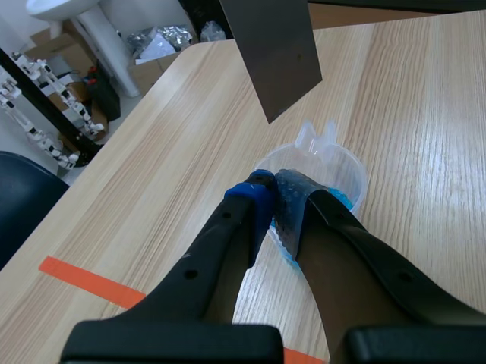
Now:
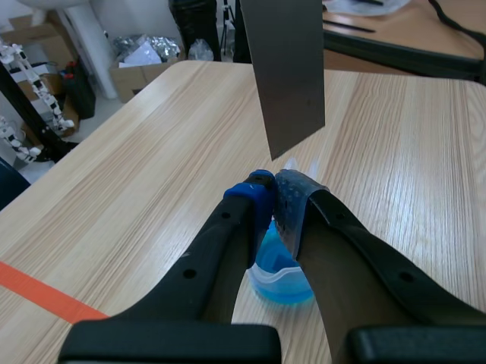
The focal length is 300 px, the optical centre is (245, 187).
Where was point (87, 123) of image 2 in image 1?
[114, 123]
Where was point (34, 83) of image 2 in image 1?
[62, 94]
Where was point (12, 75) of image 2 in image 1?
[42, 90]
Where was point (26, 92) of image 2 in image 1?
[56, 104]
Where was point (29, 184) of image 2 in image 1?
[68, 187]
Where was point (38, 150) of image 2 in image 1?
[76, 156]
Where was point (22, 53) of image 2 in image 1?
[47, 67]
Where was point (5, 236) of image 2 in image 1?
[55, 235]
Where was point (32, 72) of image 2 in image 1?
[58, 83]
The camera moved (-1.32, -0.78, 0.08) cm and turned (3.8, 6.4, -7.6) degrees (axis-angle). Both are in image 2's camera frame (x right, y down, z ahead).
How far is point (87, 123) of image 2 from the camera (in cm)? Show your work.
In image 1: (114, 123)
Lens distortion: small
Without the rotation = (114, 123) rotated by (-3.8, -6.4, 7.6) degrees = (83, 121)
Shift in x = 83 - 87 = -4 px, too small to triangulate
Depth by eye ≈ 214.4 cm
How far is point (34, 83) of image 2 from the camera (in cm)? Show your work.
In image 1: (62, 94)
Lens distortion: small
Without the rotation = (62, 94) rotated by (-3.8, -6.4, 7.6) degrees = (31, 82)
Shift in x = 31 - 34 = -3 px, too small to triangulate
Depth by eye ≈ 168.1 cm
